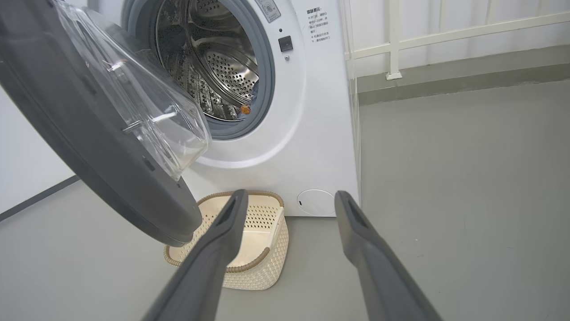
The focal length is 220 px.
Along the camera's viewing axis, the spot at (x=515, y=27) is 87.0cm out.
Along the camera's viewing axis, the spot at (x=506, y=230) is 43.8cm out.
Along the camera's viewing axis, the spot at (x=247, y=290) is 45.6cm out.
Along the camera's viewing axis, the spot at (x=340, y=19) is 32.4cm out.
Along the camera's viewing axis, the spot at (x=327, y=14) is 32.1cm out.
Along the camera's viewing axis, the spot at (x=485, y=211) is 48.6cm out.
